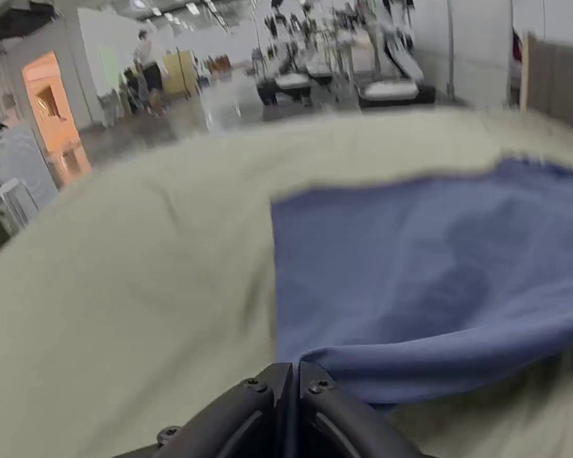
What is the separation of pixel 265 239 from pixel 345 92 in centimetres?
425.5

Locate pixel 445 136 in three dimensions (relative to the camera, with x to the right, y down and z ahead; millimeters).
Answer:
(438, -262, 719)

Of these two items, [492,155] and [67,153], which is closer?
[492,155]

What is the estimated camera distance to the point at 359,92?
2.546 m

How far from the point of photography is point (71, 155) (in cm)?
420.1

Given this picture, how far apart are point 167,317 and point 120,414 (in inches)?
4.90

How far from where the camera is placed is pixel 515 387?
0.574 feet

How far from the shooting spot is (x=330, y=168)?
23.86 inches

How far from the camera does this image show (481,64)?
2.312m

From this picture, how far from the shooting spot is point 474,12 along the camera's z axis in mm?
2079

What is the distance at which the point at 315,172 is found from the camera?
0.595 m

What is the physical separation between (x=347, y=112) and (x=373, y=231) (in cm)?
293.6

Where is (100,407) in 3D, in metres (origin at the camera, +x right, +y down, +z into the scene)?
(-0.186, 0.176, 0.219)

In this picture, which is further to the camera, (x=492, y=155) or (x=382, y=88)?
(x=382, y=88)

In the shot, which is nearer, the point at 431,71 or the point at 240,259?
the point at 240,259

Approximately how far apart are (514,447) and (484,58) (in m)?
3.378

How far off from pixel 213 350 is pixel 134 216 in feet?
1.335

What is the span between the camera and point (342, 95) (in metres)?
3.808

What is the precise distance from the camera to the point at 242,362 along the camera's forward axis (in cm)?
25.3

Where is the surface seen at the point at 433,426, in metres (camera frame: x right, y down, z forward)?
(0.112, 0.150, 0.173)

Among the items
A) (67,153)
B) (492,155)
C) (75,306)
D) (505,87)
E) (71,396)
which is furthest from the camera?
(67,153)

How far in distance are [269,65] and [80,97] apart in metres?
5.111

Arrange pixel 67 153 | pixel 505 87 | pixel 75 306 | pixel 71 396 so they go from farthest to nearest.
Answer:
pixel 67 153
pixel 505 87
pixel 75 306
pixel 71 396
